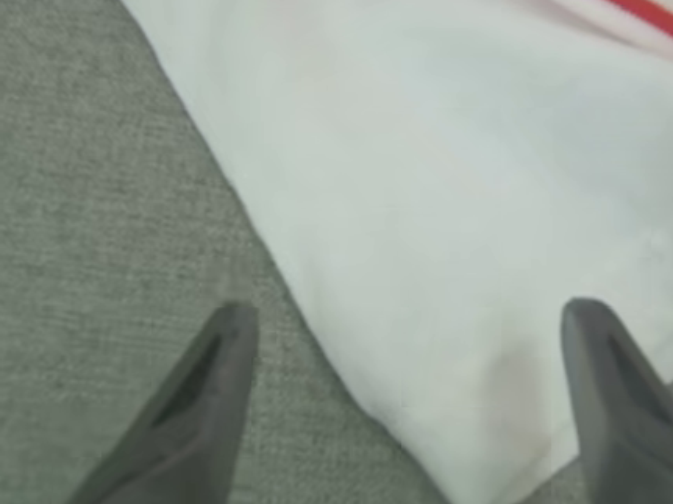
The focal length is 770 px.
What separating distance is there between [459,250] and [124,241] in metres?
0.054

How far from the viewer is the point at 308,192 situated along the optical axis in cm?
12.7

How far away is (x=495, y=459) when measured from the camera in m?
0.114

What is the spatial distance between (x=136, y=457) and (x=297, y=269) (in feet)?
0.155

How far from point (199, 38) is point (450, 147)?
0.156 ft

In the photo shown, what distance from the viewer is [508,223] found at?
0.127m

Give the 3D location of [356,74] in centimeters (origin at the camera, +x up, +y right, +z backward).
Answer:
(3.1, 0.4, -13.3)

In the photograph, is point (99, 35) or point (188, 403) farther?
point (99, 35)

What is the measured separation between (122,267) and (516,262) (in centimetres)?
6.3

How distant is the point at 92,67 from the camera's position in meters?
0.137

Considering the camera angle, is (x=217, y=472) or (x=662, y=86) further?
(x=662, y=86)

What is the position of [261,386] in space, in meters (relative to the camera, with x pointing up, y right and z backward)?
(-0.021, -0.011, -0.119)

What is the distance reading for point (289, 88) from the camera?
13.2cm

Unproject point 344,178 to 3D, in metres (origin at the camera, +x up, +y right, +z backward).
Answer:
(0.012, 0.002, -0.128)

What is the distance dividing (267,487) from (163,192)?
0.168 ft

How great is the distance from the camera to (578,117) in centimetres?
12.5

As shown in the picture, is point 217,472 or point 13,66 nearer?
point 217,472

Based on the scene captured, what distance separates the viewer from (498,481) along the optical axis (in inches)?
4.48

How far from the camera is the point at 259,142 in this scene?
0.130 meters

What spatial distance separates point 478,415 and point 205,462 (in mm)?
47

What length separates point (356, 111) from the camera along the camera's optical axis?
0.131m
